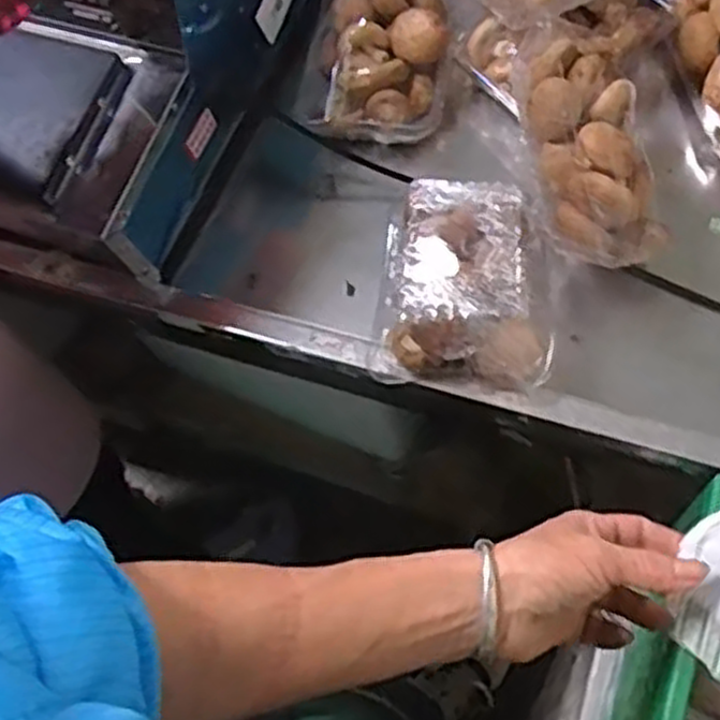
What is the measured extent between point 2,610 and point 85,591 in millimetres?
35

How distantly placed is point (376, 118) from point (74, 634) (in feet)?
1.496

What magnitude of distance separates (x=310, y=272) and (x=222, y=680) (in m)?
0.357

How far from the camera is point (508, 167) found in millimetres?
735

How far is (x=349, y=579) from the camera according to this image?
1.340 ft

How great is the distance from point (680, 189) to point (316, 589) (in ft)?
1.428

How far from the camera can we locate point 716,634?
43.3cm

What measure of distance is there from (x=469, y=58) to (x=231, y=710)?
19.94 inches

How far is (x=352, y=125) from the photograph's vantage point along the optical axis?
665mm

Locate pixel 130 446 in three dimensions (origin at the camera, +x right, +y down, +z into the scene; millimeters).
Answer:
(-322, 120, 1272)

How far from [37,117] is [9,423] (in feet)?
0.870

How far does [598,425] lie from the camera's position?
53.8 centimetres

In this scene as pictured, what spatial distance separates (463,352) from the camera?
538 millimetres

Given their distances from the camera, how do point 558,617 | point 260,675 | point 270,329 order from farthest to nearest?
1. point 270,329
2. point 558,617
3. point 260,675

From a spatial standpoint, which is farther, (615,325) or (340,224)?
(340,224)

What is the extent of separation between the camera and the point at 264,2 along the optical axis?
26.44 inches

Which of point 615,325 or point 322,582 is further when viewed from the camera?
point 615,325

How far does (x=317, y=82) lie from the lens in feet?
2.239

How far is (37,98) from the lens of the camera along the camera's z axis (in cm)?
65.5

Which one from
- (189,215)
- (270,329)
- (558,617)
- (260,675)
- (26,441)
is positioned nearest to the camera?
(260,675)

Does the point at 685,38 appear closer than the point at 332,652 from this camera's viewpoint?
No

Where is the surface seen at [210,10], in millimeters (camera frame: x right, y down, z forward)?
(-108, -259, 616)

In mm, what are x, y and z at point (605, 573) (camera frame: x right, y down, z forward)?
(125, 107, 421)
